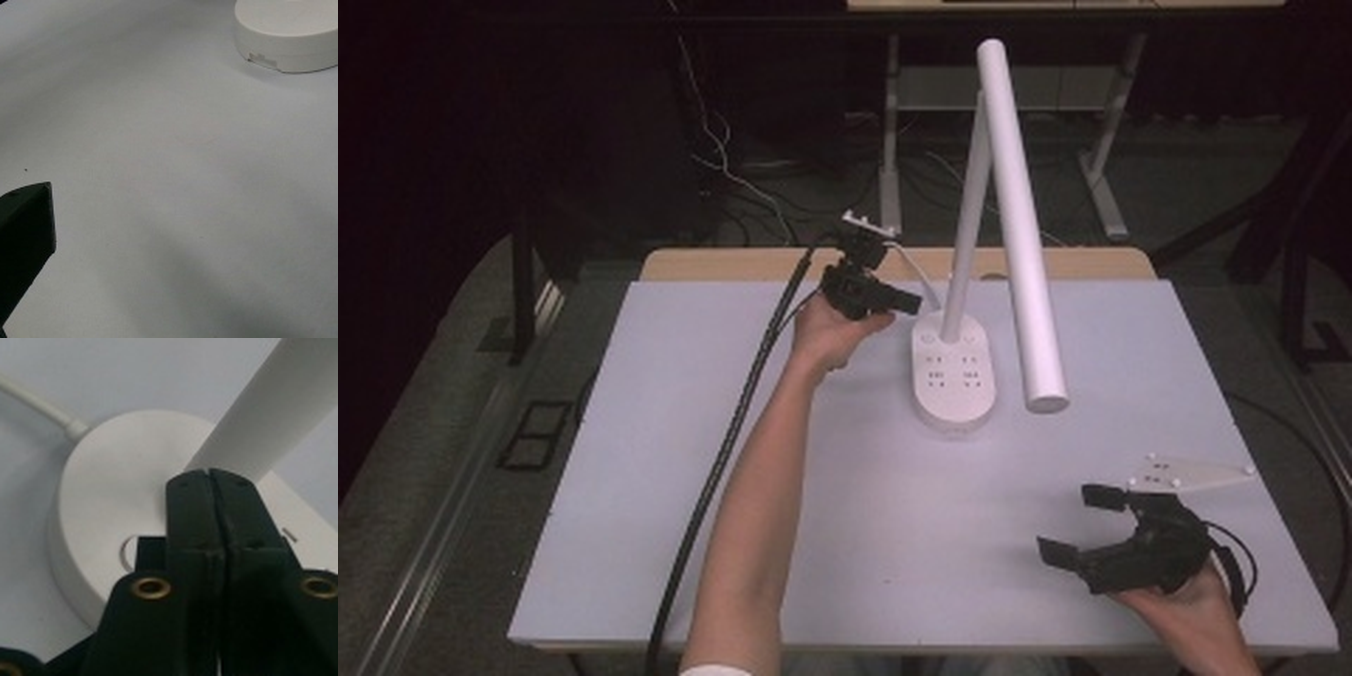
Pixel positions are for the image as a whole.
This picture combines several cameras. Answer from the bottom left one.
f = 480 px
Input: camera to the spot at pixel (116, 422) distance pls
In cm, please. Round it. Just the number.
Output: 20
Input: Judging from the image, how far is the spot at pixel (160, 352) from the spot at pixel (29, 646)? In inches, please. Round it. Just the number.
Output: 7
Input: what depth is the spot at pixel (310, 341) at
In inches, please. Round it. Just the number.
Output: 4
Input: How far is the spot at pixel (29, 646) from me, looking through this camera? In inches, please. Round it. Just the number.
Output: 7
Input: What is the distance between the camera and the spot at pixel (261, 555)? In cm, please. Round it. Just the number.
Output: 8
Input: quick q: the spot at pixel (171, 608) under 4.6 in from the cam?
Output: yes
